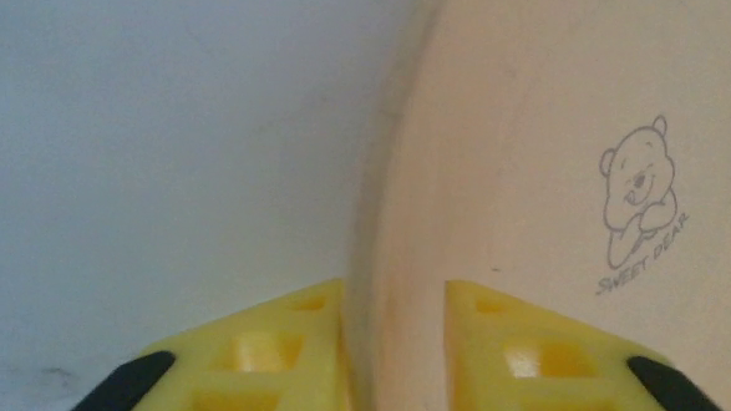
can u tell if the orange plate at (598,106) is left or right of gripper Right
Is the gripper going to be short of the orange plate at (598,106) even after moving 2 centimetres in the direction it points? Yes
